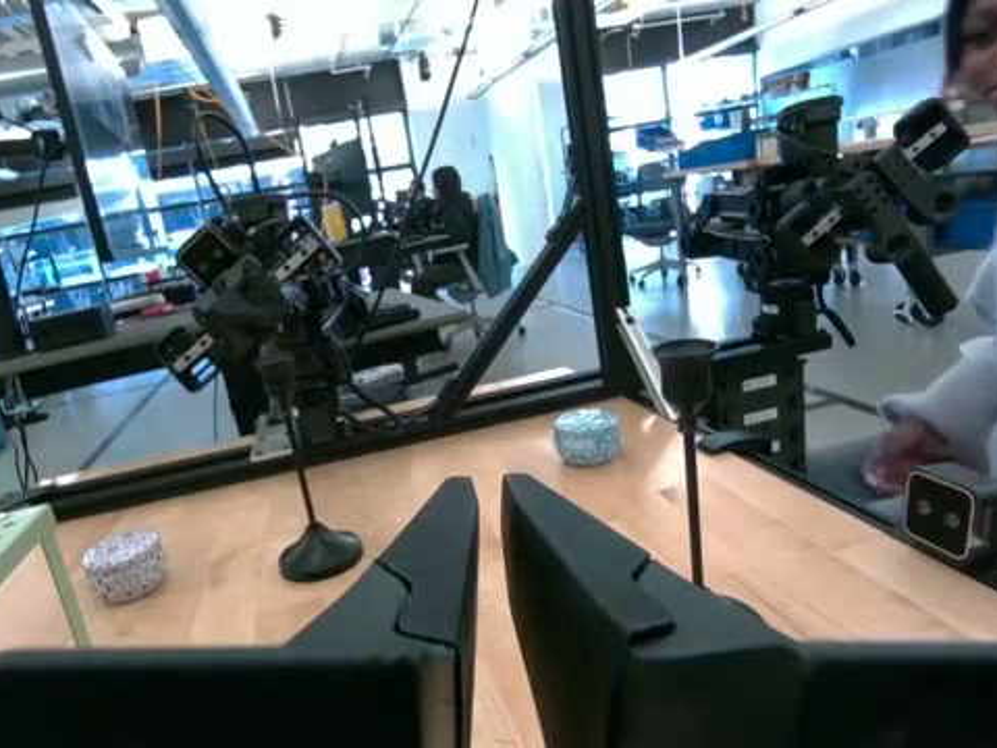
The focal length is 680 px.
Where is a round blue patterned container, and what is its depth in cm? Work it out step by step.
Position in the image: (584, 426)
Endpoints: (555, 438), (620, 438)
Apparent size = 620 - 555 = 65 px
Actual size ≈ 5.9 cm
Distance = focal length · actual size / apparent size = 680 · 5.9 / 65 = 61.7 cm
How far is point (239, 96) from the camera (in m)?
4.308
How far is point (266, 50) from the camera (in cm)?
433.7
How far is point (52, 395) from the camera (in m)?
1.062
